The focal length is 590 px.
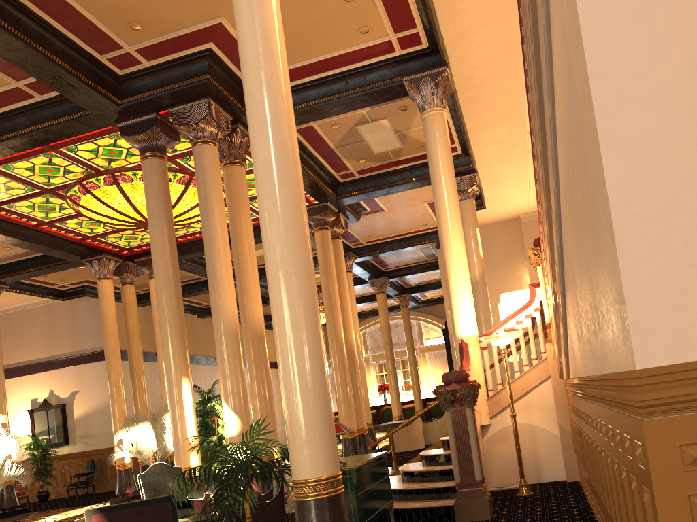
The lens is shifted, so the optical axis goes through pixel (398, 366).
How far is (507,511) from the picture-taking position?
648 cm

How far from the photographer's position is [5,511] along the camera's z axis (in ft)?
47.8

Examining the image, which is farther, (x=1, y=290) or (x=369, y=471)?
(x=1, y=290)

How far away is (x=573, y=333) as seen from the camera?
5.27m

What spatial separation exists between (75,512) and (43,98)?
9.06m

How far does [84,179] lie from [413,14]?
653 centimetres

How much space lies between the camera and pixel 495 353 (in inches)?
322

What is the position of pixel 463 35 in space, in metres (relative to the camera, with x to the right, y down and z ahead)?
(0.89, -4.64, 8.30)

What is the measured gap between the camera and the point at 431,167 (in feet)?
27.4

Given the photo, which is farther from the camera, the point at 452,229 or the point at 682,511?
the point at 452,229

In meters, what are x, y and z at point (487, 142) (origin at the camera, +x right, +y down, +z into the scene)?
(1.80, -4.54, 11.99)

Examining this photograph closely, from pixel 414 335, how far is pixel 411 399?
414cm

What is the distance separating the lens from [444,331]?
18.2m

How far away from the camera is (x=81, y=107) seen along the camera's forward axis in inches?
320

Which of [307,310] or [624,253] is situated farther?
[307,310]

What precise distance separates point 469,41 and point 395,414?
1402 centimetres

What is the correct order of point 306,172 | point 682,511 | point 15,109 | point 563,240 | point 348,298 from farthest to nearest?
point 348,298 > point 306,172 > point 15,109 > point 563,240 > point 682,511

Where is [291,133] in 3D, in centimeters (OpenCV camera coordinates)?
(-78, -171, 433)

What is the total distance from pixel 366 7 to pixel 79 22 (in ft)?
10.9

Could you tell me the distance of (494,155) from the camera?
12.8m

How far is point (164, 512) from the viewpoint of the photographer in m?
4.56

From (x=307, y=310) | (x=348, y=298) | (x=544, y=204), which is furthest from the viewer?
(x=348, y=298)

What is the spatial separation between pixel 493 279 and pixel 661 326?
15879 millimetres
